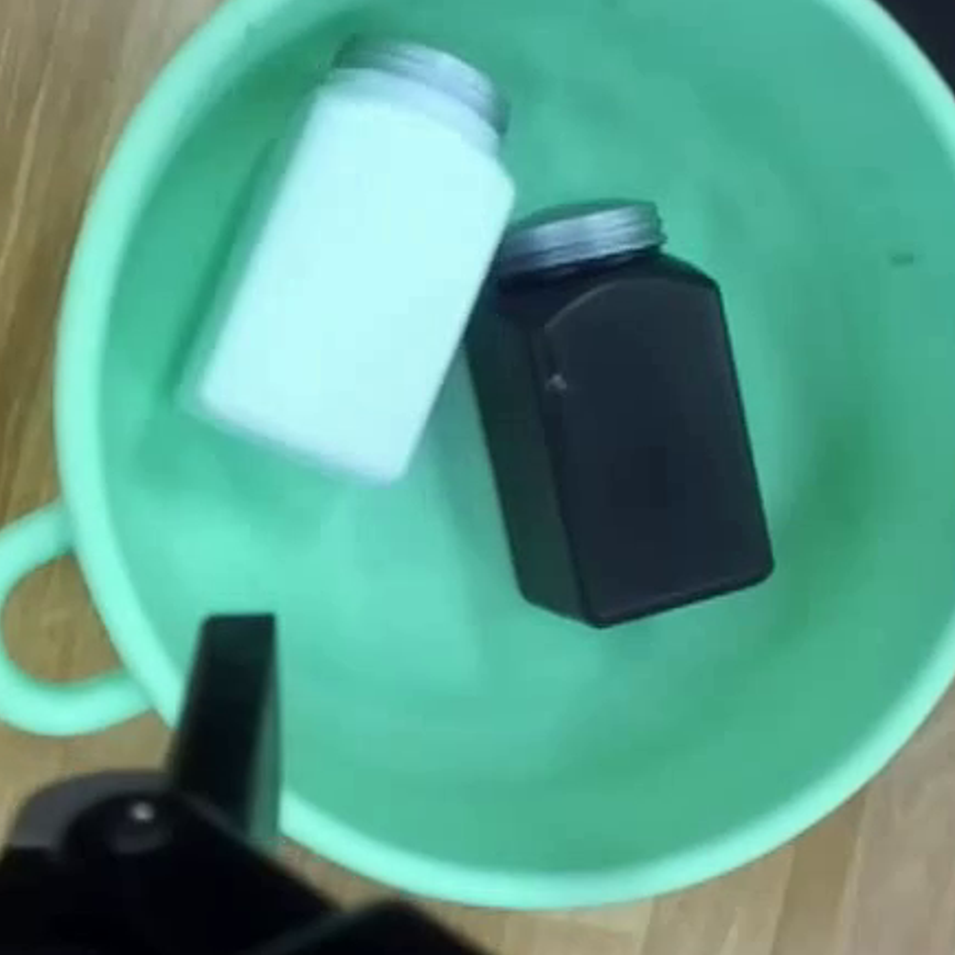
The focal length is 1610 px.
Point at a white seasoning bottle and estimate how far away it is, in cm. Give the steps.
Position in the image: (391, 194)
Edge pixels: (289, 452), (447, 56)
Size in pixels = √((447 - 289)² + (452 - 56)²) = 426 px
Actual size ≈ 7.1 cm
Depth = focal length × actual size / size in pixels = 1610 × 7.1 / 426 = 26.8 cm
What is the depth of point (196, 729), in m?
0.131
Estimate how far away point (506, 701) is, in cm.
30.1
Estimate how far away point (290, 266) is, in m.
0.249
